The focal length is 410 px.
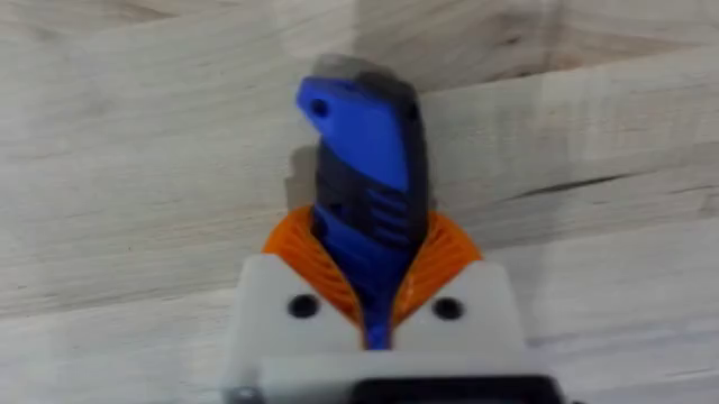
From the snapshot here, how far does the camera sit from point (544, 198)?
0.700 ft

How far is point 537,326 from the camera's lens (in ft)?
0.86

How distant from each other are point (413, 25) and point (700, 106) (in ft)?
0.46

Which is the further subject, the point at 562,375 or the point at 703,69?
the point at 562,375

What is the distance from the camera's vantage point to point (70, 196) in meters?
0.20

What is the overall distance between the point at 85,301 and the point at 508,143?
0.812 feet

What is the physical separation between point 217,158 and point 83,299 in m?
0.12

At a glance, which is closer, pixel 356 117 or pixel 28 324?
pixel 356 117

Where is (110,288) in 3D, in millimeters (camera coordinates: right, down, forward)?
(-143, 53, 232)

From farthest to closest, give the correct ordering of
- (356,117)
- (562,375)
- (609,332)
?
(562,375) > (609,332) > (356,117)

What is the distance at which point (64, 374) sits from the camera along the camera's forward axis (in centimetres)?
26.6

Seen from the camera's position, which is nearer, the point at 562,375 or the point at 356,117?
the point at 356,117

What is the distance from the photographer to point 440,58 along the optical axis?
17.6cm

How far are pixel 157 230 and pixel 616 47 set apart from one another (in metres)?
0.23

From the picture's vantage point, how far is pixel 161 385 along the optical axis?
27.6 centimetres

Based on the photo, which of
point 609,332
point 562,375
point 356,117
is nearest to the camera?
point 356,117

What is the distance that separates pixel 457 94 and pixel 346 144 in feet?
0.18

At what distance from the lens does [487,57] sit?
17.6 centimetres

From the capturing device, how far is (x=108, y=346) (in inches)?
10.02

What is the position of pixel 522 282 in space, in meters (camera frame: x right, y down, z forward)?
(0.093, 0.051, 0.242)

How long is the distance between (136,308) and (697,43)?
313 millimetres

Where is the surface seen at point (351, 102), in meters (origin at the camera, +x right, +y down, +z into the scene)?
(-0.005, -0.038, 0.168)

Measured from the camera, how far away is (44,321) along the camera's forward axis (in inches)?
9.52
